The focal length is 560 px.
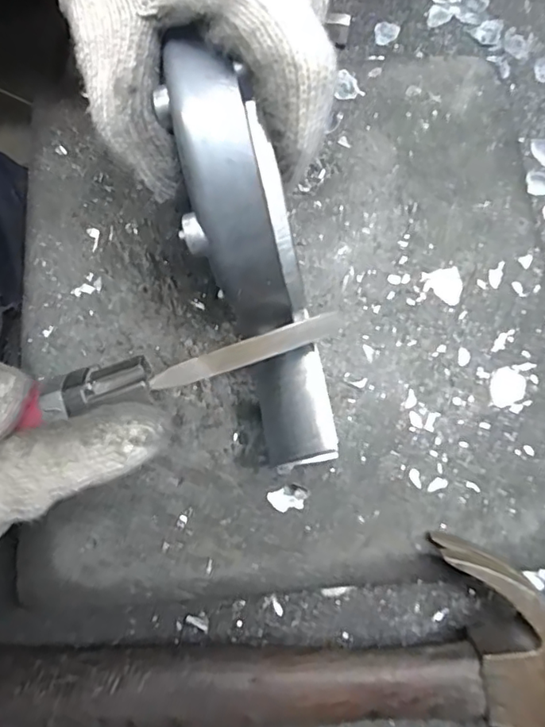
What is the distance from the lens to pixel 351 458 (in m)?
0.30

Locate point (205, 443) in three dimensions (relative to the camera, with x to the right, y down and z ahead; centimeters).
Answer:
(-3.6, 3.8, 30.3)

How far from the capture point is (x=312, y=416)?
0.770 feet

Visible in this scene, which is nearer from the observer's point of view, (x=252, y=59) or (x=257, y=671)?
(x=252, y=59)

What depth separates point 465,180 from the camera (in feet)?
1.06

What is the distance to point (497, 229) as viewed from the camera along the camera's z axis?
1.056 ft

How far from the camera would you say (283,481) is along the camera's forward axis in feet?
0.99

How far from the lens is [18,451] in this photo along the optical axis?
0.617ft

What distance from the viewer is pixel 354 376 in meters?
0.31

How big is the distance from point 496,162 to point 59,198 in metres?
0.26

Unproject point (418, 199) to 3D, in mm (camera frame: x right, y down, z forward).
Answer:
(86, -100, 323)

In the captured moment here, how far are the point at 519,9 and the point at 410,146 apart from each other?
16.6 cm

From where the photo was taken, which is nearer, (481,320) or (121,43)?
(121,43)

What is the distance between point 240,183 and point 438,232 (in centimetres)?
18.5

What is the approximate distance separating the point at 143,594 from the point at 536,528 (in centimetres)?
19.9

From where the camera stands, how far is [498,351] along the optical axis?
0.31 metres

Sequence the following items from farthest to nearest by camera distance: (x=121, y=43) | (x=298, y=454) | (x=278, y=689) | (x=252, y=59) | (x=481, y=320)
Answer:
1. (x=481, y=320)
2. (x=278, y=689)
3. (x=298, y=454)
4. (x=121, y=43)
5. (x=252, y=59)

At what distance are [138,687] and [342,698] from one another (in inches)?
3.69

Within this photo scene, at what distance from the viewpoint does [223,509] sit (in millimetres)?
300

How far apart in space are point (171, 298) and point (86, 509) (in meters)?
0.12

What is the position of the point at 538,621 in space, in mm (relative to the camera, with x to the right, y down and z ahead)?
(117, 110, 275)

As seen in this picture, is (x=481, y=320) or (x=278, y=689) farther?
(x=481, y=320)

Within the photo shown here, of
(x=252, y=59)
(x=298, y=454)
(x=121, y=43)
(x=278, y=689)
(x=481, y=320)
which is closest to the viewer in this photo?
(x=252, y=59)
